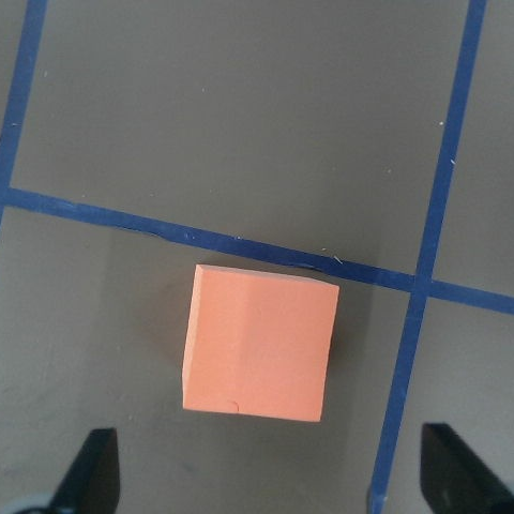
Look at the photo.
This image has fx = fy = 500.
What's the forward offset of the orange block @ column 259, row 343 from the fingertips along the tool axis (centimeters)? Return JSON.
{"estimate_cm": 5.3}
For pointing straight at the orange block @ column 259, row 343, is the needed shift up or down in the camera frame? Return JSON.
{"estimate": "up"}
